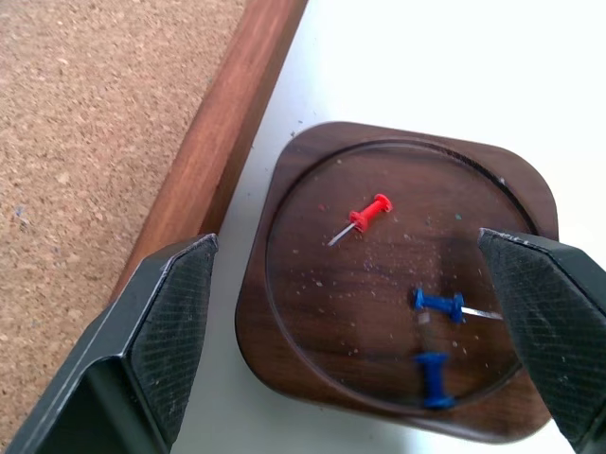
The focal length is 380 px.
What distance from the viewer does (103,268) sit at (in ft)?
0.368

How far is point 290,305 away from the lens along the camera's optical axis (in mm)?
107

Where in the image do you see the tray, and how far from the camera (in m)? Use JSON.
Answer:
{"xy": [293, 169], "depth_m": 0.124}

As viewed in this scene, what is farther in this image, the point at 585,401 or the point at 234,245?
the point at 234,245

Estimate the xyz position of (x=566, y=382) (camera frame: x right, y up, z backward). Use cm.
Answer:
(5.1, -3.0, -7.0)

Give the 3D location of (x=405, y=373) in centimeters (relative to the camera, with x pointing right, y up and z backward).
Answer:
(2.9, -4.1, -10.1)

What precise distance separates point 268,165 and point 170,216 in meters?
0.040

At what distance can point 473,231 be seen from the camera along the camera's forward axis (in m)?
0.117

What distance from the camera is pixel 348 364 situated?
10.2cm

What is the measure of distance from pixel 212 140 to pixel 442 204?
8.0cm

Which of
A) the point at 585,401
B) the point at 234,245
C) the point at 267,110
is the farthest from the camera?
the point at 267,110

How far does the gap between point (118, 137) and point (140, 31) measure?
0.182ft

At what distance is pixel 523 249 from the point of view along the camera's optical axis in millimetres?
83

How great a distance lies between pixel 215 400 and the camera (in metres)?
0.103

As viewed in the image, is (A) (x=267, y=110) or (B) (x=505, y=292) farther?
(A) (x=267, y=110)

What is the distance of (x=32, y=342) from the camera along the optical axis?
4.04 inches

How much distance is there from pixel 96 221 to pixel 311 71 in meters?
0.102

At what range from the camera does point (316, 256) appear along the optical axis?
0.113 m
